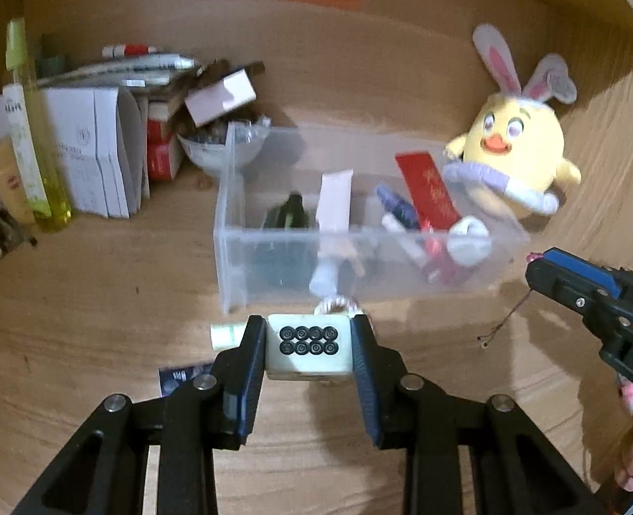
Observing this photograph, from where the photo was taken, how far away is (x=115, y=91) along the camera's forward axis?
176 mm

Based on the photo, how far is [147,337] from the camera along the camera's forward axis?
7.33 inches

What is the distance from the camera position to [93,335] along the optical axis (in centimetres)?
17.4

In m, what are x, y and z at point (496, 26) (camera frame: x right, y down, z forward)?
(0.268, -0.333, 0.291)

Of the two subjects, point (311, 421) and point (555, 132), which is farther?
point (555, 132)

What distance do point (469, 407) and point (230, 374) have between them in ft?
0.22

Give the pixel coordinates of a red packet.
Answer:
(427, 191)

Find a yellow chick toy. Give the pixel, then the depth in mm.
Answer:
(516, 144), 303 mm

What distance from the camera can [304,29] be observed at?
0.30 metres

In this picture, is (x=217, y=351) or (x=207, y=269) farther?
(x=207, y=269)

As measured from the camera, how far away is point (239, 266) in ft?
0.60

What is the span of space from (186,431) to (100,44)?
438 millimetres

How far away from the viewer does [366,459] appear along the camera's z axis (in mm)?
155

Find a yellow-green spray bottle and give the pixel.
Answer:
(33, 139)

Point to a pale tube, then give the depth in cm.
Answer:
(333,202), 28.5 cm

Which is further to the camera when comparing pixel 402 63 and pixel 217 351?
pixel 402 63

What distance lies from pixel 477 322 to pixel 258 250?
205mm

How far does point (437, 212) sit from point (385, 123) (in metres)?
0.20

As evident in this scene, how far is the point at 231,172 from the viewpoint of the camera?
216 millimetres

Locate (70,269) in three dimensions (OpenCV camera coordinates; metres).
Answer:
(-0.217, 0.013, 0.206)

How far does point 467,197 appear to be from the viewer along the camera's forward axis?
308 mm

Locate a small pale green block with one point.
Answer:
(310, 348)

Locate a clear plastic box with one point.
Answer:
[359,269]
